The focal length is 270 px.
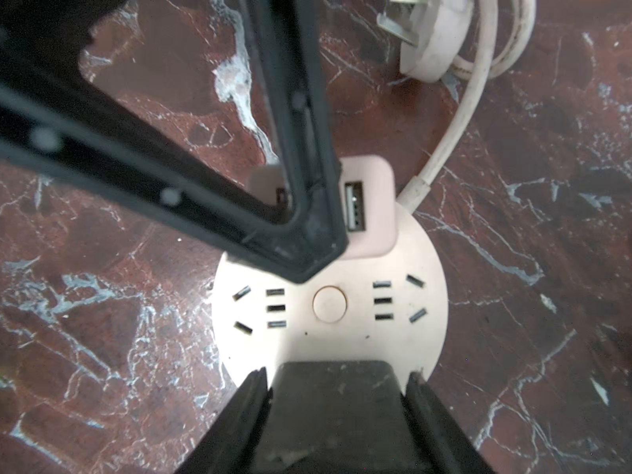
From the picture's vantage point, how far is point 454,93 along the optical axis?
0.14m

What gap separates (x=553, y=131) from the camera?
134 millimetres

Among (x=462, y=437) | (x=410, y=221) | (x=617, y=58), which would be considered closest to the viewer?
(x=462, y=437)

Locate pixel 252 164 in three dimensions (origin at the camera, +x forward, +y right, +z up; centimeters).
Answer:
(14.7, -3.4, 3.7)

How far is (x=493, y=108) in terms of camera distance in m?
0.14

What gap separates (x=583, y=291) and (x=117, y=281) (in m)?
0.25

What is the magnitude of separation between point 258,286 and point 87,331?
0.11m

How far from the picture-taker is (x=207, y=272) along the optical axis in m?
0.15

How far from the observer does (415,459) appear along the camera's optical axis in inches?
2.44

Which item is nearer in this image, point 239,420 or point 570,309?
point 239,420

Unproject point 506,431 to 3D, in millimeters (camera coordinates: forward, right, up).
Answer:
(134, 99, -94)

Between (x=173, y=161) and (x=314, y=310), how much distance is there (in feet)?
0.26

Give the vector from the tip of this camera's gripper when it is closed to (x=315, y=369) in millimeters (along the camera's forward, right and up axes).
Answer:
(6, -7, 3)

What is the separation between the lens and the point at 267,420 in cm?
7.7

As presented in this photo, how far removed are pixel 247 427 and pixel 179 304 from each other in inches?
3.68

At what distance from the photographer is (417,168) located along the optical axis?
14.0 centimetres

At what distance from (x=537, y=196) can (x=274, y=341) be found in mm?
150

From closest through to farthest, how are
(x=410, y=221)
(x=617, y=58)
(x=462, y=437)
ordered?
1. (x=462, y=437)
2. (x=410, y=221)
3. (x=617, y=58)

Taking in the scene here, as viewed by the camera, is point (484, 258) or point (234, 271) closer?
point (234, 271)

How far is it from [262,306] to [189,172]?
0.252 ft

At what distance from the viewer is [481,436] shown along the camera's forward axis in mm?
135

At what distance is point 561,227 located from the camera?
0.437 feet

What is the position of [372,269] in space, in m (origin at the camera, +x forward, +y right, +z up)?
(0.111, 0.024, -0.012)

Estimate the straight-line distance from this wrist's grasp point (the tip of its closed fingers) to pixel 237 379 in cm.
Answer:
4.5

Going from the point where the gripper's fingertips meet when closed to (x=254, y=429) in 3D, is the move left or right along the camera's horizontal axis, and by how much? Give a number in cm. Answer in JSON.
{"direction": "left", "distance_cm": 2.4}

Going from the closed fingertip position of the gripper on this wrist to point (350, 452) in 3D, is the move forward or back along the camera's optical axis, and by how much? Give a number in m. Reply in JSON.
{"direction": "back", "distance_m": 0.031}

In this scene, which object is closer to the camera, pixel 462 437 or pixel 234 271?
pixel 462 437
